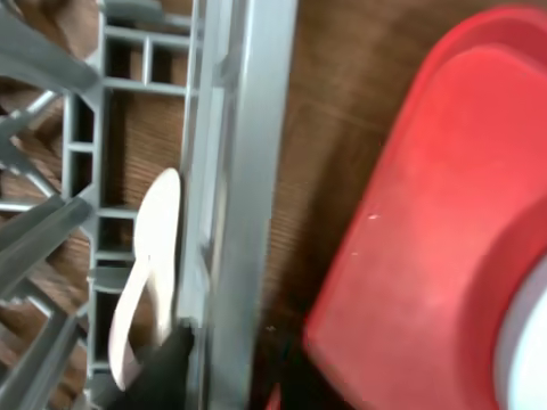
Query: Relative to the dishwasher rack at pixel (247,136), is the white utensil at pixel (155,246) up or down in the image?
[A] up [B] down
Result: B
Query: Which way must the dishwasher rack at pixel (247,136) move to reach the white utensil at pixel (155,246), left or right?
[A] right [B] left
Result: B
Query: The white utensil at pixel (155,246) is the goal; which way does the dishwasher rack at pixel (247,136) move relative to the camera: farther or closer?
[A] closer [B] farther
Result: B
